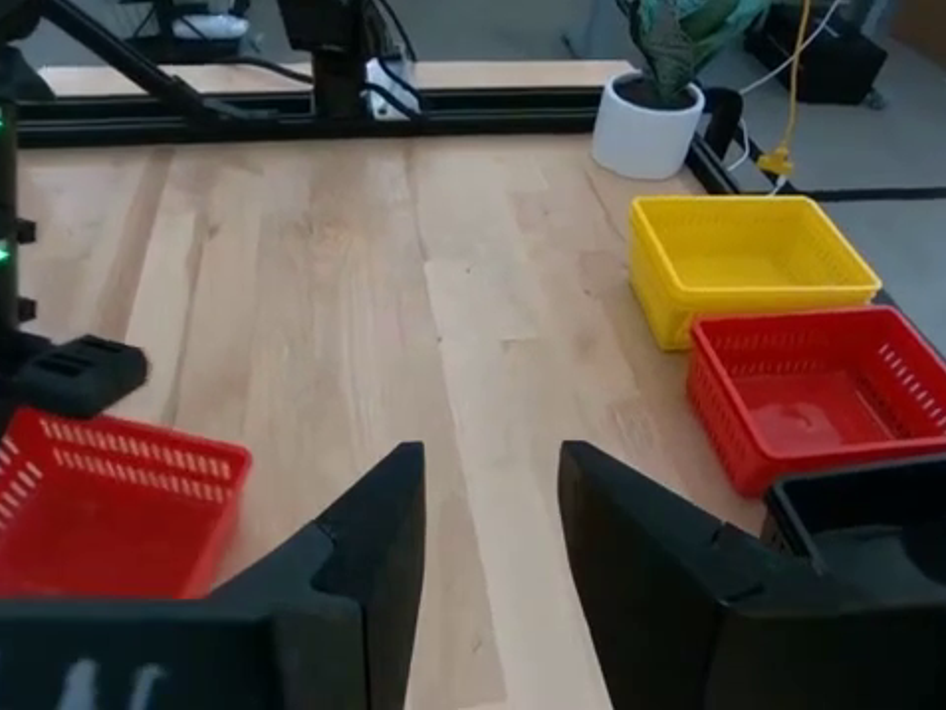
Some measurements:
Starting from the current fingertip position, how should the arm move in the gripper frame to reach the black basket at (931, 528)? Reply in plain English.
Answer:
Roughly 293 mm right, 176 mm down and 230 mm forward.
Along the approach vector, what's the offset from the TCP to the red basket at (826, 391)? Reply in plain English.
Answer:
328 mm forward.
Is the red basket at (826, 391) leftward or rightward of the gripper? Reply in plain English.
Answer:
Right, that's it.
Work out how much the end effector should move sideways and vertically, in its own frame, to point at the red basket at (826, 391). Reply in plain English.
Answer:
In the tool frame, pointing the fingers straight at the red basket at (826, 391) calls for a shift of 275 mm right and 129 mm down.
